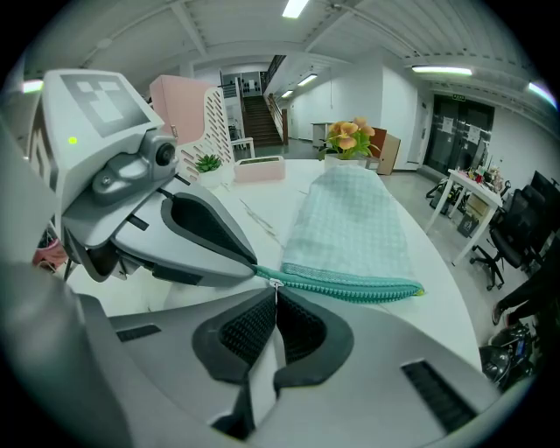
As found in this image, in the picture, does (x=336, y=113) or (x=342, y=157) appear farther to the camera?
(x=336, y=113)

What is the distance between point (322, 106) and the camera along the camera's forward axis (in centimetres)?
306.6

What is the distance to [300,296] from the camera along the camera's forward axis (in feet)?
0.289

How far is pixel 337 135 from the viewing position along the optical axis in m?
0.220

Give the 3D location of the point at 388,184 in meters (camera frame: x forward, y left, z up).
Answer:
(2.033, -2.071, 0.712)

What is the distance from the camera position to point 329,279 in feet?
0.318

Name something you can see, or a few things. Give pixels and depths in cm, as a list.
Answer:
- teal zipper teeth (352, 294): 9.3 cm

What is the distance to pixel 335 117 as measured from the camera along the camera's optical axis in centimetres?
286.2

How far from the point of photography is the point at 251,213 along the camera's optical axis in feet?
0.729

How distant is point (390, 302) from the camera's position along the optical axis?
8.9 cm

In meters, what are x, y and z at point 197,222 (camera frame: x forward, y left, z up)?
(0.109, 0.074, -0.001)

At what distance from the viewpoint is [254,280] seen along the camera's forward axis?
12.7 cm

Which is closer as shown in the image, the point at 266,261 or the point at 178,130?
the point at 266,261

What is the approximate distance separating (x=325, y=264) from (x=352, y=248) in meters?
0.037

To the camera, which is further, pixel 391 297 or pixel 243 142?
pixel 243 142

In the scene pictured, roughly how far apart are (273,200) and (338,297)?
19.5 cm

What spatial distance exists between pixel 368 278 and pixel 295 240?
0.077 m

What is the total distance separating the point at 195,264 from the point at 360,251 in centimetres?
14.3
